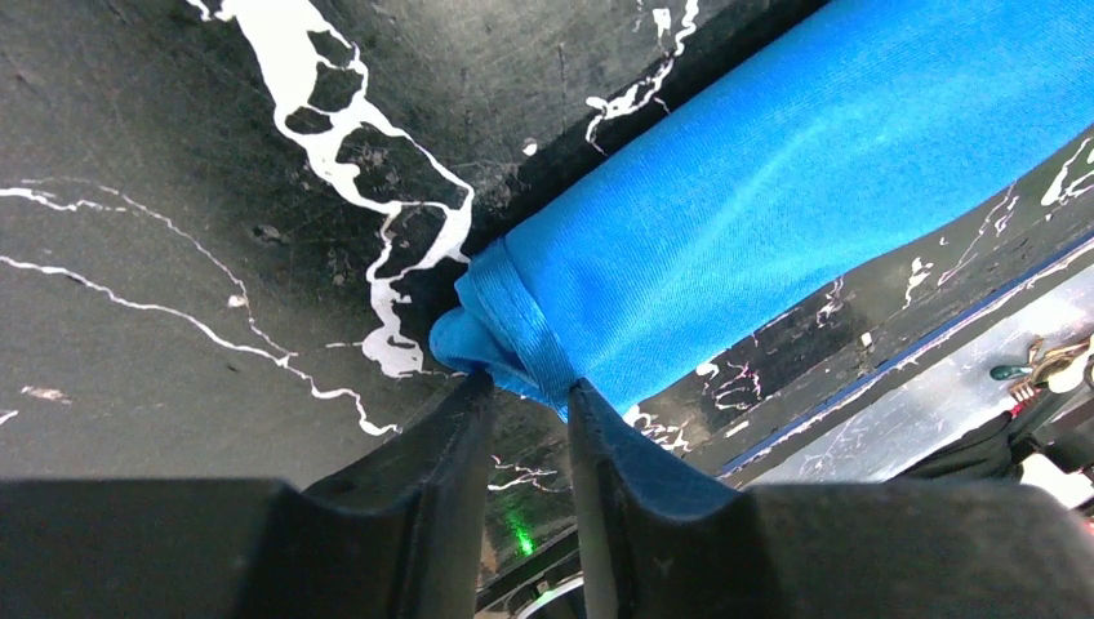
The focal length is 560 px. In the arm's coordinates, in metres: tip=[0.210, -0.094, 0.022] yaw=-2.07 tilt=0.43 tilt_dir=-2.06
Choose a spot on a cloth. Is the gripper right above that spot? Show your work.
Cloth: at (910, 99)
Going straight down, the gripper lands at: (516, 359)
Error right in the picture ≈ 0.075 m
Error up in the picture ≈ 0.072 m
Picture right, in the arm's axes = (cos(yaw), sin(yaw)) = (cos(-2.07), sin(-2.07)) = (-0.479, -0.878)
Picture up, in the arm's axes = (-sin(yaw), cos(yaw)) = (0.878, -0.479)
Move = error right · picture right + error up · picture up = 0.075 · (-0.479, -0.878) + 0.072 · (0.878, -0.479) = (0.027, -0.100) m
Goal = tip + move = (0.210, -0.094) + (0.027, -0.100) = (0.237, -0.194) m
Length of the move = √(0.027² + (-0.100)²) = 0.104 m
Lined up (within 0.02 m)? 0.104 ≥ 0.02, so no
